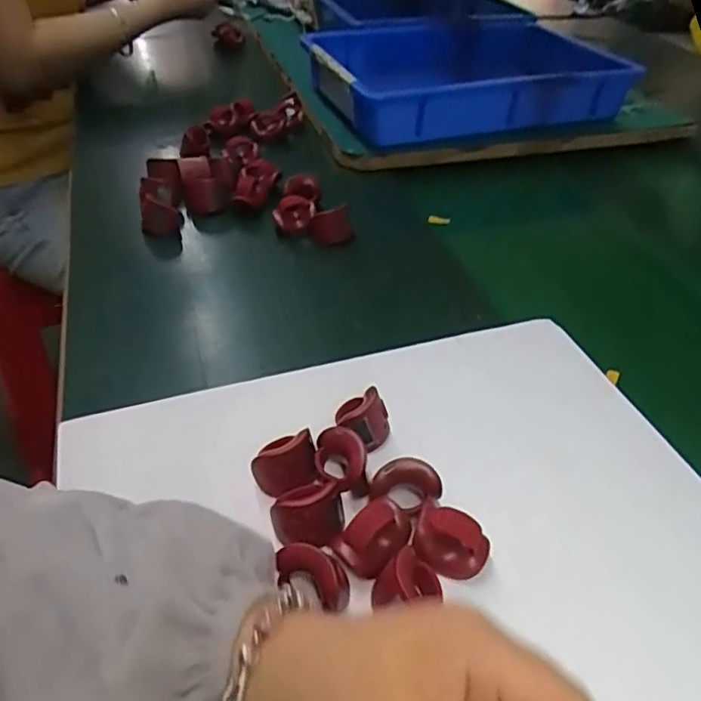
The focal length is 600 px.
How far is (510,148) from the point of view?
27.86 inches

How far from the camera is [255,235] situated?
1.892 ft

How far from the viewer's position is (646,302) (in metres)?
1.198

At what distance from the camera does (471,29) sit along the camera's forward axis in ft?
2.862

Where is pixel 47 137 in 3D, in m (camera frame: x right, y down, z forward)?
(-0.425, -0.298, 0.840)

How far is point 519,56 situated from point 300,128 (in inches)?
15.60

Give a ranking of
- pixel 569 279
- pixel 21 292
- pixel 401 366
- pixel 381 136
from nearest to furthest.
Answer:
1. pixel 401 366
2. pixel 381 136
3. pixel 21 292
4. pixel 569 279

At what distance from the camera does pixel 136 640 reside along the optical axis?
214mm

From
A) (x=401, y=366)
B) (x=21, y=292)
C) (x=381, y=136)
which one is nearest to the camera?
(x=401, y=366)

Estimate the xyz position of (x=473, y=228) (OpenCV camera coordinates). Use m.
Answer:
(0.164, -0.163, 0.798)

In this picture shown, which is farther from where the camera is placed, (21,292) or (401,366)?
(21,292)

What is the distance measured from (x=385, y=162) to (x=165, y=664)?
22.27 inches

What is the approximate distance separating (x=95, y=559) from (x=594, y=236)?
3.412 feet

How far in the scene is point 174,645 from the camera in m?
0.213

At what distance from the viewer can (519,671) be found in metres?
0.191

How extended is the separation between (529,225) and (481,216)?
162 mm

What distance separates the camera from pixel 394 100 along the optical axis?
626 mm

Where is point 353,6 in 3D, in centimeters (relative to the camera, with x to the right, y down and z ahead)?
(0.4, -54.4, 94.6)

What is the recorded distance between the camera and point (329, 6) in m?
0.897

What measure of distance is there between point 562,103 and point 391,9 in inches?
17.78

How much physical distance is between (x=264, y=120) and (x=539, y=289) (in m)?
0.595

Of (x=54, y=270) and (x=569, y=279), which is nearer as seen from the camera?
(x=54, y=270)

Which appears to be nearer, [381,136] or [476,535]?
[476,535]
